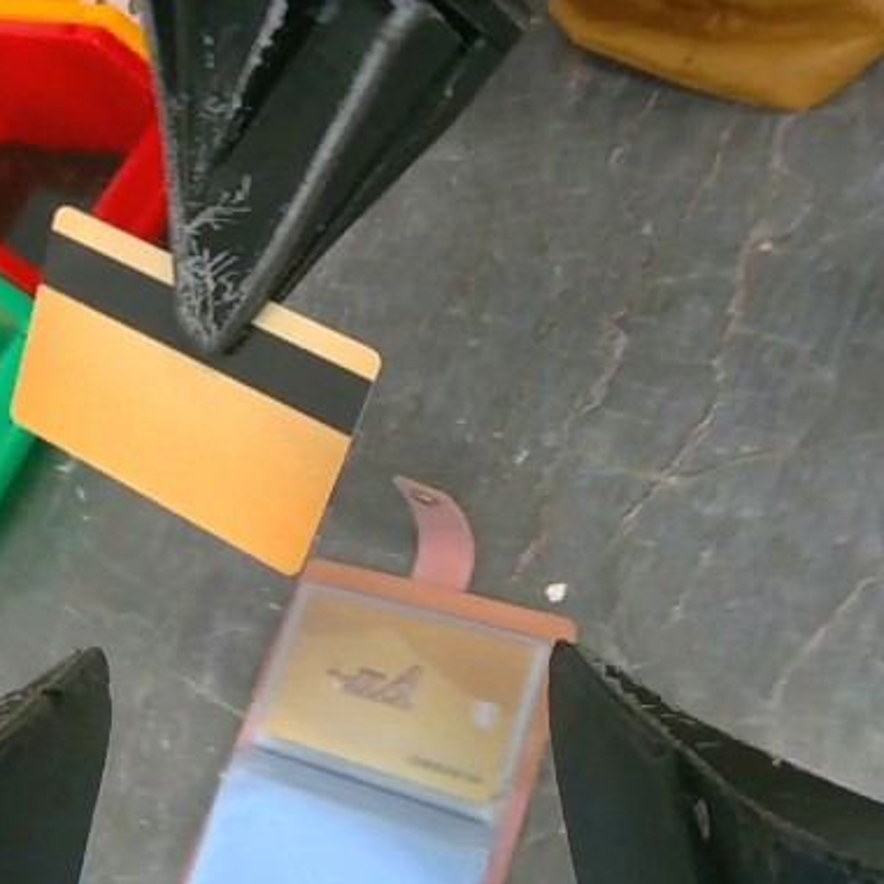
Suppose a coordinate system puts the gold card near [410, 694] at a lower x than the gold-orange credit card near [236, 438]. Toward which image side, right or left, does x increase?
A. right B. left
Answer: B
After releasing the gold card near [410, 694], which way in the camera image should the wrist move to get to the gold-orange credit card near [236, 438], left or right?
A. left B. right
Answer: A
